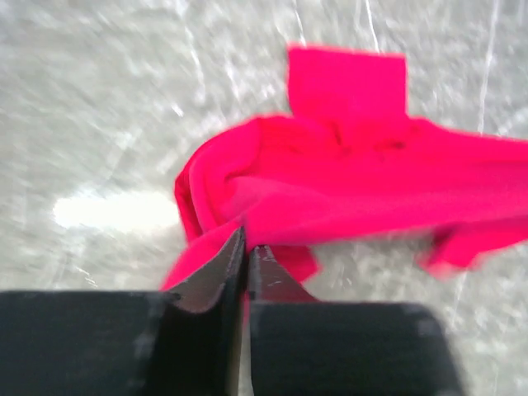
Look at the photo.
In this image, the red cloth located at [347, 168] sits on the gripper's right.
In the gripper's forward direction, the gap from the tips to the red cloth located at [347, 168] measures 17.0 centimeters.
